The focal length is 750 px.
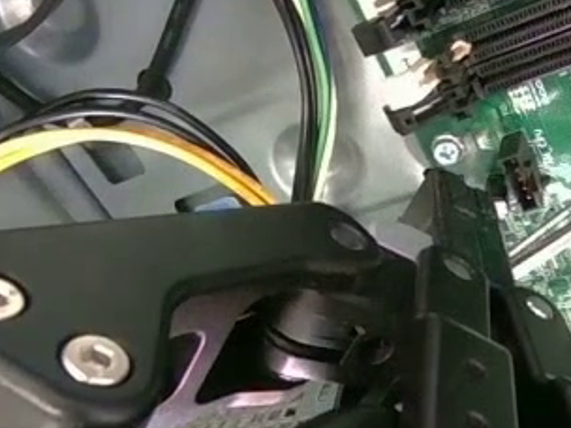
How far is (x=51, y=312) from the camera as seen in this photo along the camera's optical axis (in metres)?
0.079

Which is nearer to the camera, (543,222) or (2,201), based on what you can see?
(543,222)

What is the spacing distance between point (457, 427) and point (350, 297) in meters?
0.036

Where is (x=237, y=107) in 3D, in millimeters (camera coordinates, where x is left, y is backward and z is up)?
(12, -206, 28)

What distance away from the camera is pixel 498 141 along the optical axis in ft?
0.570

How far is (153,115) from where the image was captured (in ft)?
0.498

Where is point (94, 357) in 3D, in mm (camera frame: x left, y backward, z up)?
(18, -76, -14)

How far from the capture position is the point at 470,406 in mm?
81

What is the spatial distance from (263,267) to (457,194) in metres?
0.063

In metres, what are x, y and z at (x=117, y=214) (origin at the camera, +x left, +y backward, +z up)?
(0.052, -0.244, -0.001)

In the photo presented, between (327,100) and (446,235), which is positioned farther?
(327,100)

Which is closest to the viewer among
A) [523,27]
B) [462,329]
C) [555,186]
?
[462,329]

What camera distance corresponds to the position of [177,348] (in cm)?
9.8

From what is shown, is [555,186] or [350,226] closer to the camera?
[350,226]

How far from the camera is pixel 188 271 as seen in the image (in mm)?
93

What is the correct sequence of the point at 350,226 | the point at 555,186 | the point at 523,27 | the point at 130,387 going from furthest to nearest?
the point at 555,186 > the point at 523,27 > the point at 350,226 > the point at 130,387

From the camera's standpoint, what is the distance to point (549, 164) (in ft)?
0.567

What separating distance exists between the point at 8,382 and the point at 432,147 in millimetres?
129

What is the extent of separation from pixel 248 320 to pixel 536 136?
9.2 centimetres

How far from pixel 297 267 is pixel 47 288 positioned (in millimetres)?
34

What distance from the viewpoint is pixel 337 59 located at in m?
0.184

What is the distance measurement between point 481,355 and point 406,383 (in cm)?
1.1

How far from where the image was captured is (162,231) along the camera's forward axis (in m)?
0.098
